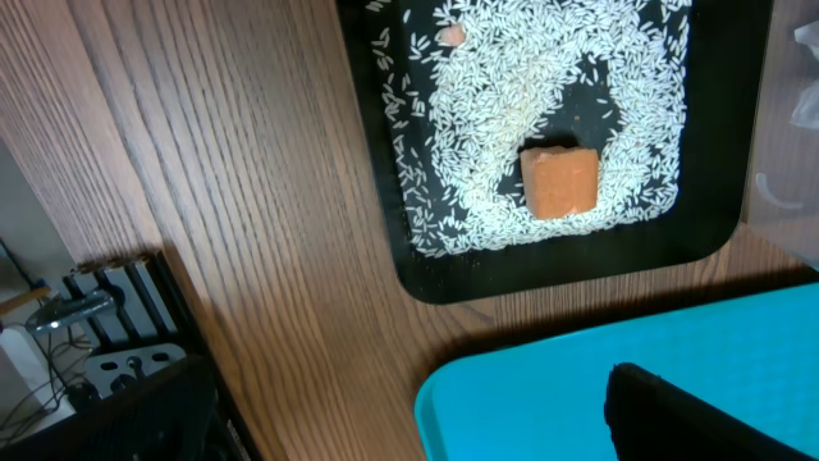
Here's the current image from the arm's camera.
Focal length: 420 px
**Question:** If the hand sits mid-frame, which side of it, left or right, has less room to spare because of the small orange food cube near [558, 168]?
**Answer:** right

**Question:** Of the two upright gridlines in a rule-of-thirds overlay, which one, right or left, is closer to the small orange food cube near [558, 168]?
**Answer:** right

